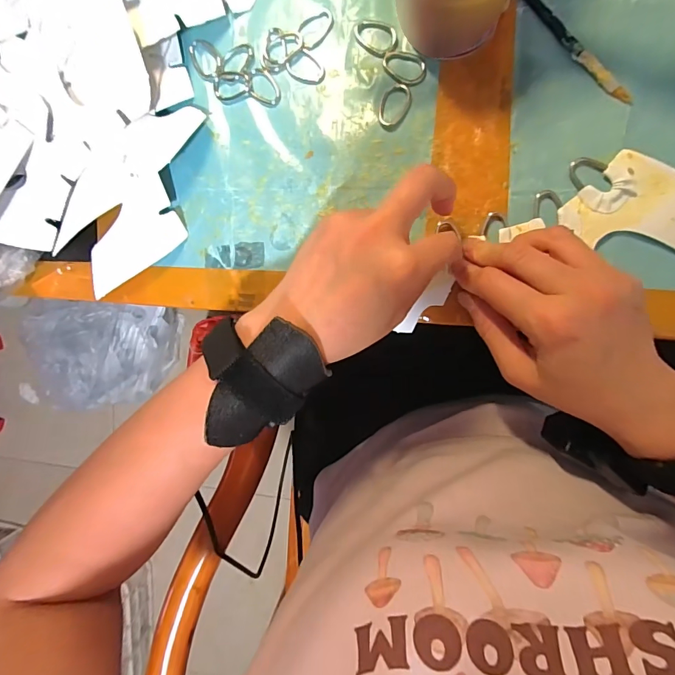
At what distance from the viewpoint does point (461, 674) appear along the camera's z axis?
167 mm

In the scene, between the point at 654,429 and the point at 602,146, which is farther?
the point at 602,146

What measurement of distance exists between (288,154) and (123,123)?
0.374 ft

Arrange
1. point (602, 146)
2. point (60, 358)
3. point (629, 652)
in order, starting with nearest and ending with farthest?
1. point (629, 652)
2. point (602, 146)
3. point (60, 358)

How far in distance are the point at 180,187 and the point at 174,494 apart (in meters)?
0.217

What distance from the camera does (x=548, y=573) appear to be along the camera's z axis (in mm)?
192

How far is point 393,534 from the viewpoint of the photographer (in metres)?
0.231

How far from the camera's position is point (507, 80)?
0.830ft

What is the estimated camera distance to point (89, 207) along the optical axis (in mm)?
301

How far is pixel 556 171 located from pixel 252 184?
209 mm

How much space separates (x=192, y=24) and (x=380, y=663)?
1.215ft

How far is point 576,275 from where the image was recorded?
0.216 m

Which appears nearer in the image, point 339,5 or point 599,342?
point 599,342

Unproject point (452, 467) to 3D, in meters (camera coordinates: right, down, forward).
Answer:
(0.083, 0.093, 0.306)

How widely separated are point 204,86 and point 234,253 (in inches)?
4.92

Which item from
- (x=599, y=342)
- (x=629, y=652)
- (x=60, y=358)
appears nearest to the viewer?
(x=629, y=652)

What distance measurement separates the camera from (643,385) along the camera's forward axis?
225mm

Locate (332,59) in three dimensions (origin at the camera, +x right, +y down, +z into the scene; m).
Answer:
(-0.004, -0.194, 0.268)

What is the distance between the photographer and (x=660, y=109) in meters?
0.241

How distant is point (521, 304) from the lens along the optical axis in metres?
0.222

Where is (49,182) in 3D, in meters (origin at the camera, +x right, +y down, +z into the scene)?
(-0.217, -0.118, 0.294)

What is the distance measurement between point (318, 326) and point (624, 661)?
185 mm
